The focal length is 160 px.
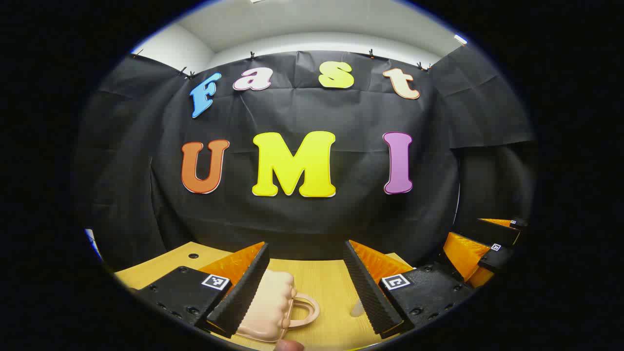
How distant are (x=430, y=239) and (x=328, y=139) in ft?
2.542

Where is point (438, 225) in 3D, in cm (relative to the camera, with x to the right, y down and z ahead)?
(65.3, 28.6, 55.5)

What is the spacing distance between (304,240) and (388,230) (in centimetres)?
36.8

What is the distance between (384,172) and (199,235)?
914 millimetres

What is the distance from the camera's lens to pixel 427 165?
56.9cm

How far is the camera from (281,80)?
0.551m

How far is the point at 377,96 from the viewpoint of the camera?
0.557 m

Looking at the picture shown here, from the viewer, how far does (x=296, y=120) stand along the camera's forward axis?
56.1 cm

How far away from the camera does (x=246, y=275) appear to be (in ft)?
0.259

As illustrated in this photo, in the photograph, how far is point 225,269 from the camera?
0.257 ft

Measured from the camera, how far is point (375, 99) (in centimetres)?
55.8

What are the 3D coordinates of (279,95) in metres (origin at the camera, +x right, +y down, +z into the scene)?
(-0.133, -0.387, 0.552)

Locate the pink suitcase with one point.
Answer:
(273, 307)

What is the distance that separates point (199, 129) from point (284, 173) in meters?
0.496

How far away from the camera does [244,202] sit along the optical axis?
569 millimetres
